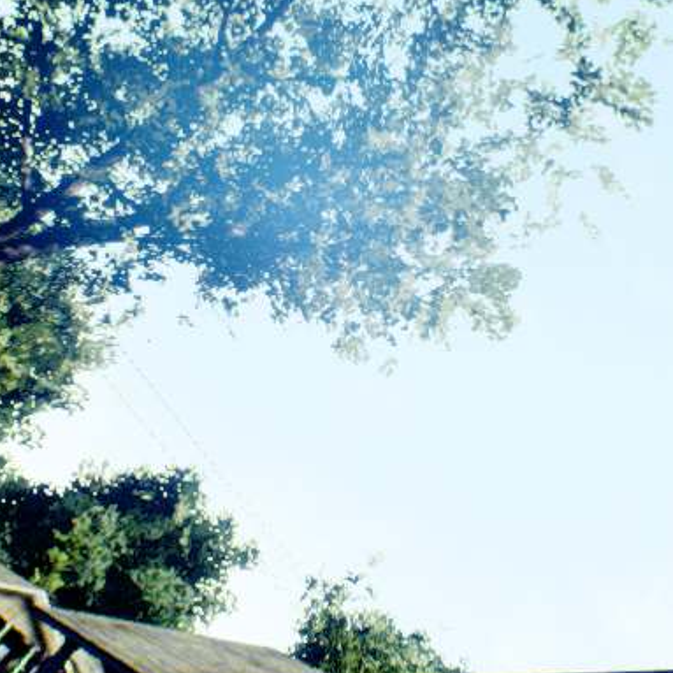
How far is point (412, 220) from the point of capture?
9.89m

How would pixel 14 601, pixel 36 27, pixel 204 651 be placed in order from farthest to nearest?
pixel 14 601 → pixel 204 651 → pixel 36 27

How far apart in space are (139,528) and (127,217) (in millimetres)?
70656

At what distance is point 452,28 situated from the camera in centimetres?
993

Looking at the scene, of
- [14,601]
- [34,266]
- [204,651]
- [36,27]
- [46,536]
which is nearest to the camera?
[36,27]

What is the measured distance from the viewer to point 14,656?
43.7 meters

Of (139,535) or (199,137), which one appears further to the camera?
(139,535)

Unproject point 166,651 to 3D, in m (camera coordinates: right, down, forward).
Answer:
(-2.88, 5.24, 10.52)

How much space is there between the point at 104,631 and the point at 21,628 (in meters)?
35.5

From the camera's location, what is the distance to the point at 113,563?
243 ft

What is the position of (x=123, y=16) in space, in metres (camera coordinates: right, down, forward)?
(-3.45, -5.25, 8.67)

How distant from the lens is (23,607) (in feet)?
129

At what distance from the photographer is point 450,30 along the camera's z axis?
9.47 metres

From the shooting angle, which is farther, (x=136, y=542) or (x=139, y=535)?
(x=139, y=535)

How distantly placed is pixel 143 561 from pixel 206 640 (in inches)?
2796

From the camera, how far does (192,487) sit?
8143cm

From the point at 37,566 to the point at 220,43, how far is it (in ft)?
217

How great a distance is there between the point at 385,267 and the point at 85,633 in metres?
7.68

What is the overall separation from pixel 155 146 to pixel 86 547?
6877 centimetres

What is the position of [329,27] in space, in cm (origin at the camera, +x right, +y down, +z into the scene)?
(-10, -470, 794)

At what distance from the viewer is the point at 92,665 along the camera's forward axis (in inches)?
2076

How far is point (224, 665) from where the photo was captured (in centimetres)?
1090
